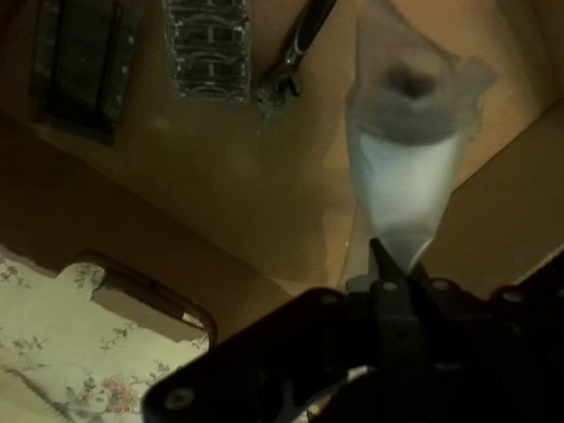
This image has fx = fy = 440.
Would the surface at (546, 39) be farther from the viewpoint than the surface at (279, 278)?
no
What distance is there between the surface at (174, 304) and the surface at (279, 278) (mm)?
around 115mm
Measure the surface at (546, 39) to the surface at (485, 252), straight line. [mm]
around 133mm
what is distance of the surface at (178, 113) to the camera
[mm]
around 286mm
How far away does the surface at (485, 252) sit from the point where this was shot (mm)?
around 256mm
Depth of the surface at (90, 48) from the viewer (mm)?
around 246mm
